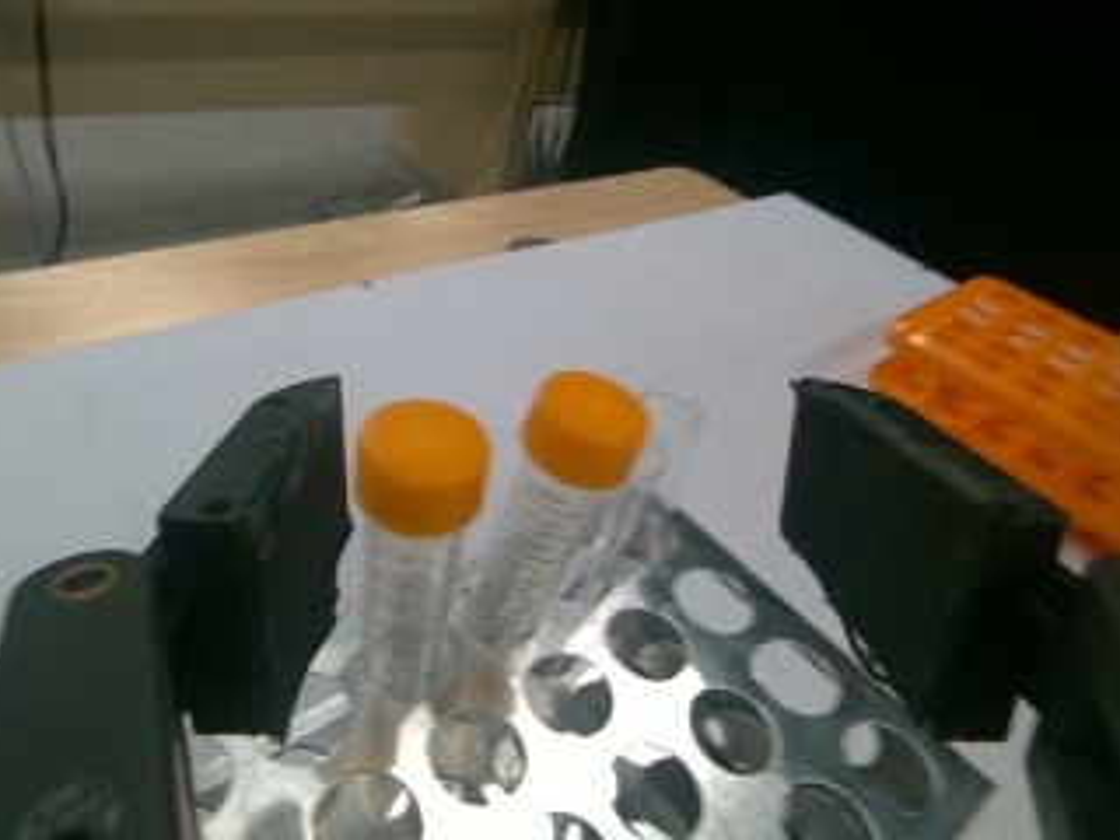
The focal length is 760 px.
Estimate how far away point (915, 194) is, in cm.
109.7
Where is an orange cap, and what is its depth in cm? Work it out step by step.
Location: (421, 442)
Edge pixels: (417, 537), (426, 401)
Span in pixels = √((426 − 417)² + (537 − 401)²) = 136 px
True span ≈ 2.1 cm
Distance from the camera = focal length × true span / span in pixels = 760 × 2.1 / 136 = 11.7 cm
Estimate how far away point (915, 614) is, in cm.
8.1
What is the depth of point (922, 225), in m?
1.095
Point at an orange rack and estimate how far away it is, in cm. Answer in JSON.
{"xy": [999, 358], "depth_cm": 35.3}
